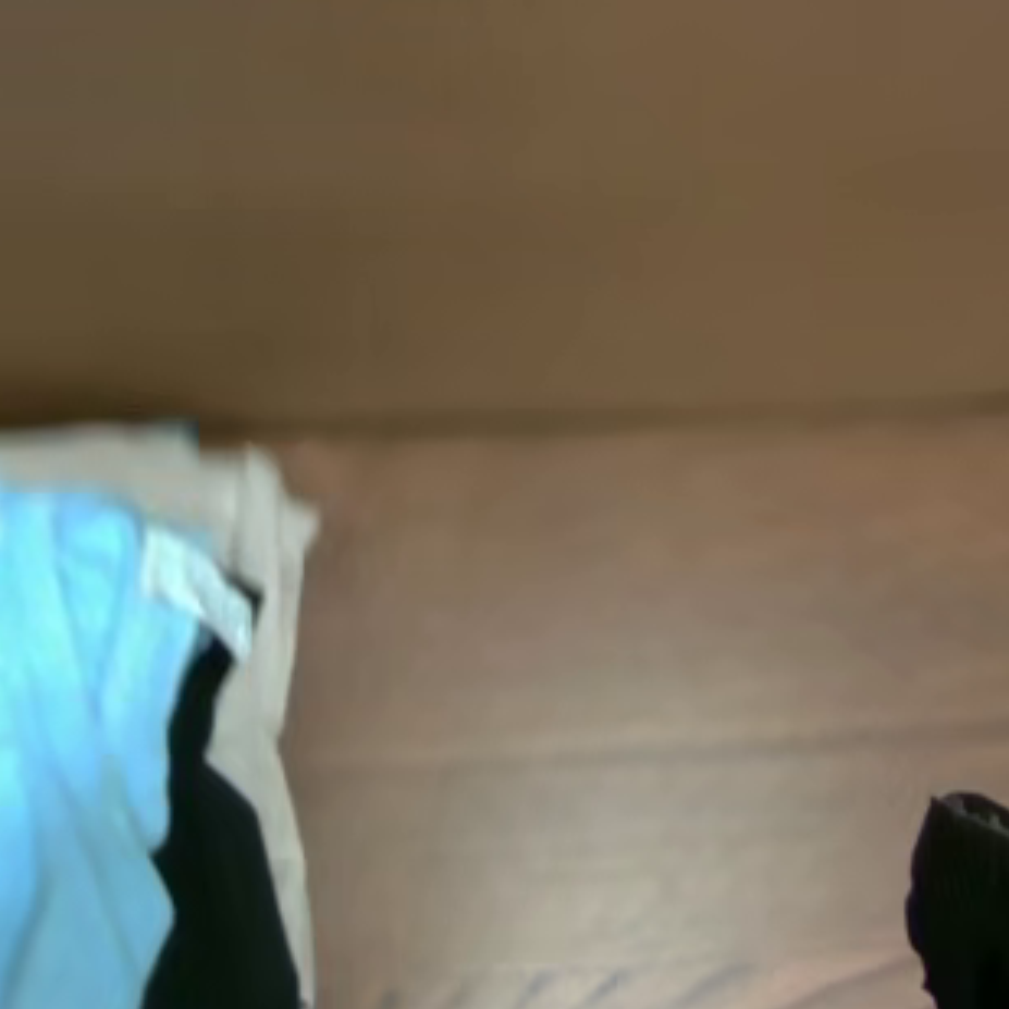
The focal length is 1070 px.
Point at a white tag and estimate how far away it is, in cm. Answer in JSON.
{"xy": [181, 573], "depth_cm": 34.3}
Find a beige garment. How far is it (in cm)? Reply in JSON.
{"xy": [217, 497], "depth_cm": 45.4}
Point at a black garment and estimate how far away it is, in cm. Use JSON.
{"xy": [223, 987], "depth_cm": 32.8}
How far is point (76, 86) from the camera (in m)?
0.32
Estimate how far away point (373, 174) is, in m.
0.36
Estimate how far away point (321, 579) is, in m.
0.51
